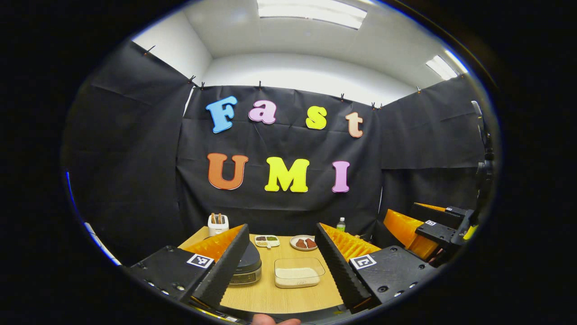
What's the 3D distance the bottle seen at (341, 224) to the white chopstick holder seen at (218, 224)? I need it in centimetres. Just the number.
71

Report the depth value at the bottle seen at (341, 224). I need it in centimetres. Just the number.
77

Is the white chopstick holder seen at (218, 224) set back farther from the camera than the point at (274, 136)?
No

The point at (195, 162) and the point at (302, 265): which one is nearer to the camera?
point at (302, 265)

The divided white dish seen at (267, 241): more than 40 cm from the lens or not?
Yes

